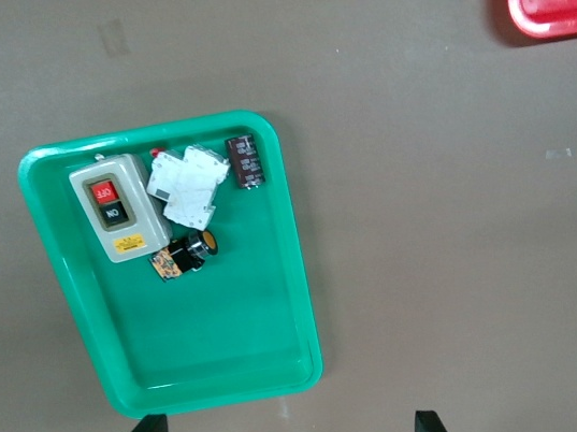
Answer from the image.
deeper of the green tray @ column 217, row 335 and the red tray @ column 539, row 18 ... the green tray
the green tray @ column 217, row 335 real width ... 0.26 m
